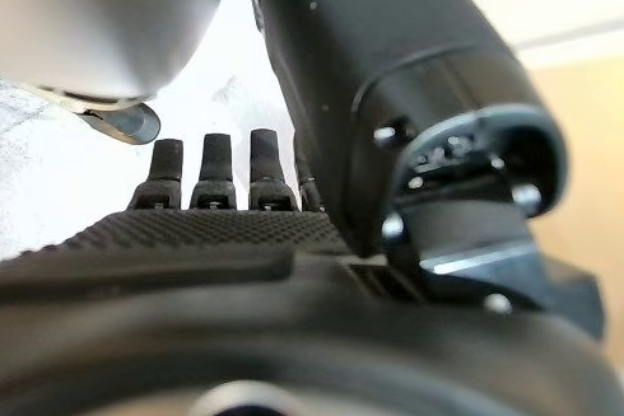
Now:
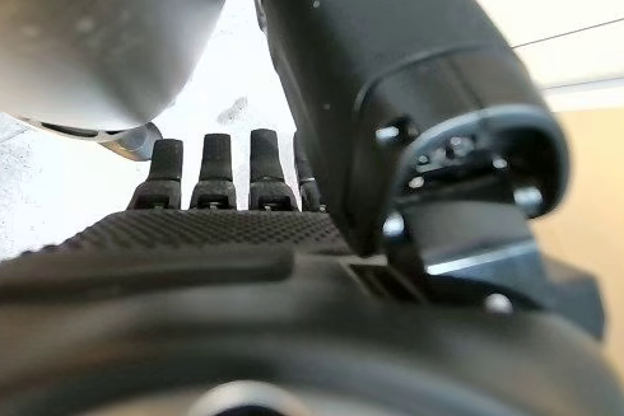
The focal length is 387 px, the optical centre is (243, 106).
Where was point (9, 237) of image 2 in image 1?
[15, 227]
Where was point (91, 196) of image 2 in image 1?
[92, 183]
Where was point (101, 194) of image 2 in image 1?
[102, 180]
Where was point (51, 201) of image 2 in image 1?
[53, 190]
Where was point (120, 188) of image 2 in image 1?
[120, 176]
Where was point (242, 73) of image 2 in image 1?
[233, 53]
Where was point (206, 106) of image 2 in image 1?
[200, 88]
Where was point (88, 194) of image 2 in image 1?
[89, 180]
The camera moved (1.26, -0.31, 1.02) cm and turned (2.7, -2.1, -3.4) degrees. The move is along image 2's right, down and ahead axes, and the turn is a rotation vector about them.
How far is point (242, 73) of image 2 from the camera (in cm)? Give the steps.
Match in image 1: (233, 53)
Lens distortion: small
With the camera's turn undone = (233, 53) rotated by (-2.7, 2.1, 3.4) degrees = (250, 71)
Shift in x = 250 - 242 = 8 px, too small to triangulate
Depth ≈ 60.8 cm
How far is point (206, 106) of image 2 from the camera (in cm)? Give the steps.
Match in image 1: (200, 88)
Lens distortion: small
With the camera's turn undone = (200, 88) rotated by (-2.7, 2.1, 3.4) degrees = (215, 104)
Shift in x = 215 - 206 = 9 px, too small to triangulate
Depth ≈ 58.7 cm
